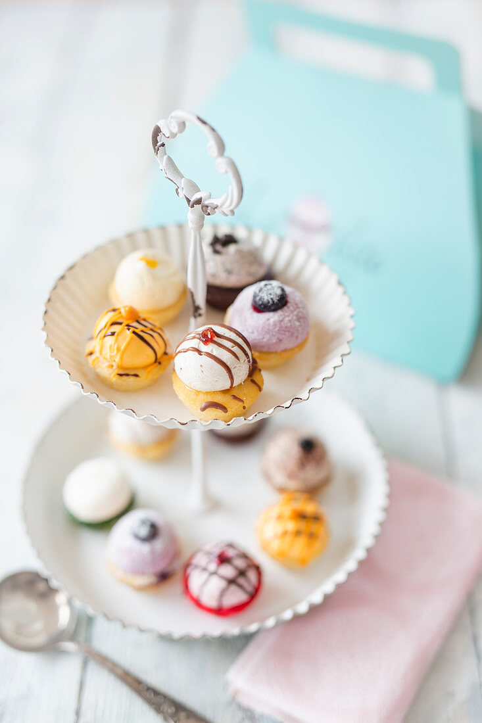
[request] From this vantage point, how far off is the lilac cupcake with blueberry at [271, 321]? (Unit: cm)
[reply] 59.6
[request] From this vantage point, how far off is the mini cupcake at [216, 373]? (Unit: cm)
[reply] 56.3
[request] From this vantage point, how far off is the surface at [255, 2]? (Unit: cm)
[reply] 99.3
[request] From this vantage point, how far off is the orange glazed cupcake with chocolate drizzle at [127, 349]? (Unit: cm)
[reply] 58.8
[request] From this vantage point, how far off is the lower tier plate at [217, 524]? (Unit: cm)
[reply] 74.3
